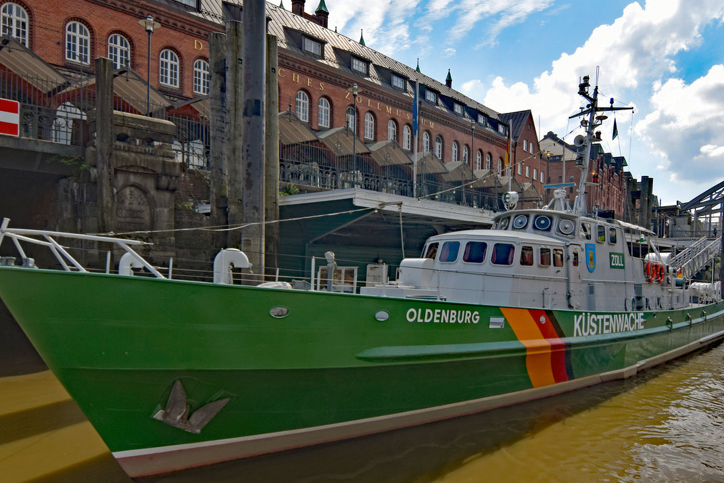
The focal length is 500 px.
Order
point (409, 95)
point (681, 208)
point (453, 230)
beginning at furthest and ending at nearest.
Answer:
1. point (681, 208)
2. point (409, 95)
3. point (453, 230)

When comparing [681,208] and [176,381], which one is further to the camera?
[681,208]

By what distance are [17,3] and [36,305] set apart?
20333 mm

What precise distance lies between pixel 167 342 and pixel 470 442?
4.63 meters

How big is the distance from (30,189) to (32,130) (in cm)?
231

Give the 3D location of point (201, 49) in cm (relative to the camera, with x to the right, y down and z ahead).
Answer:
(-814, -977, 2529)

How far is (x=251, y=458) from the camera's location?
6532mm

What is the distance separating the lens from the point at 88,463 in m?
6.70

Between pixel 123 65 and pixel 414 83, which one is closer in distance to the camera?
pixel 123 65

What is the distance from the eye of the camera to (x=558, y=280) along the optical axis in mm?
10042

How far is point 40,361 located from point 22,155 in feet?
15.5

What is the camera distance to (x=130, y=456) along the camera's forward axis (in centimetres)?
590

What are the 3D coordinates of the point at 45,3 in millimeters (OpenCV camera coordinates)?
(-12895, -9709, 20441)

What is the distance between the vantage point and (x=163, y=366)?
5.83 m

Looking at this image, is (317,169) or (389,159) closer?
(317,169)

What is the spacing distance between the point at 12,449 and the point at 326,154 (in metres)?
15.4

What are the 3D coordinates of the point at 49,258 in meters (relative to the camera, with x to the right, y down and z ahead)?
(-7.58, 0.41, 12.28)

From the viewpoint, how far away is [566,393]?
33.2ft

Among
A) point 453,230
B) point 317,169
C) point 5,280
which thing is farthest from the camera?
point 453,230

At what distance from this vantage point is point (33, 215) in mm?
14083

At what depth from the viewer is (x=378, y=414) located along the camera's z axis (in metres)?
7.26

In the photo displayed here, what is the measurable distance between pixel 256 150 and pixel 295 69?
2153 cm

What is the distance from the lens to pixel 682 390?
10841mm
